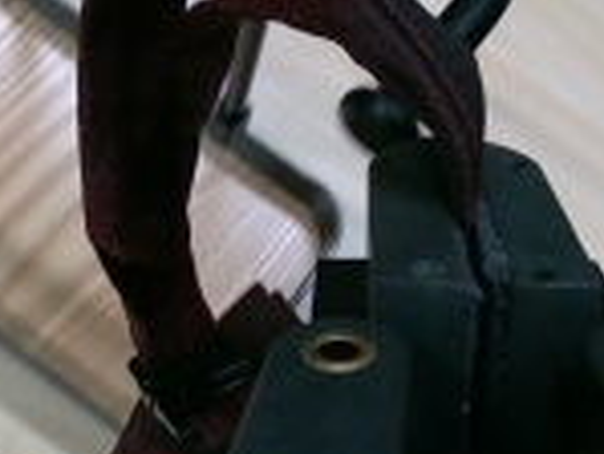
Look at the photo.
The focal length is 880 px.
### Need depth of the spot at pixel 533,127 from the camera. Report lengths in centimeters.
~35.4 centimeters

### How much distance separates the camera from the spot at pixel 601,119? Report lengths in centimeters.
~36.3 centimeters

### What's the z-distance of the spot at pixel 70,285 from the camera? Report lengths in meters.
~0.289 meters

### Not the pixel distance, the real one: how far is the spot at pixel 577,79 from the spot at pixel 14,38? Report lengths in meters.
~0.225 meters

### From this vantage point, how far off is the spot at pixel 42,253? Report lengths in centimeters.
~29.0 centimeters

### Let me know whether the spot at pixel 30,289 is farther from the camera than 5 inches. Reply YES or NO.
YES

